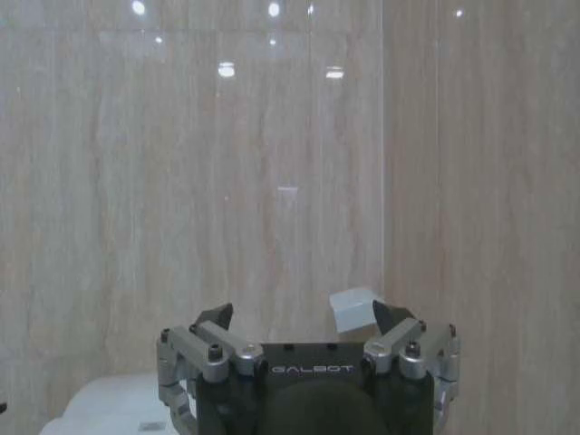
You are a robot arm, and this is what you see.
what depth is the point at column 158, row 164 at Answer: It's about 715 mm away.
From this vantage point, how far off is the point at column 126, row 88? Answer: The depth is 707 mm.
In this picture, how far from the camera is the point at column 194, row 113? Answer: Close to 717 mm.
